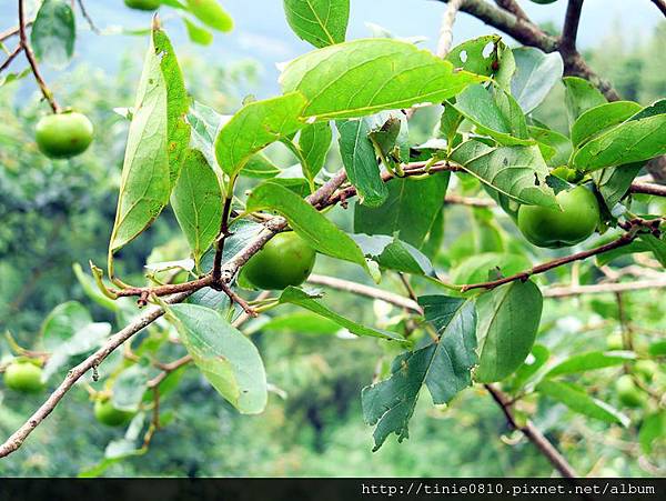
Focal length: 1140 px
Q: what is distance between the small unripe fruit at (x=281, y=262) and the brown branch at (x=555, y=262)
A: About 5.6 inches
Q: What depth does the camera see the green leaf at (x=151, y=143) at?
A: About 16.1 inches
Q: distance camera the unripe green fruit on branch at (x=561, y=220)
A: About 18.9 inches
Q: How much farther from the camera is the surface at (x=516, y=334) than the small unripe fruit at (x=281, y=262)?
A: About 4.2 inches
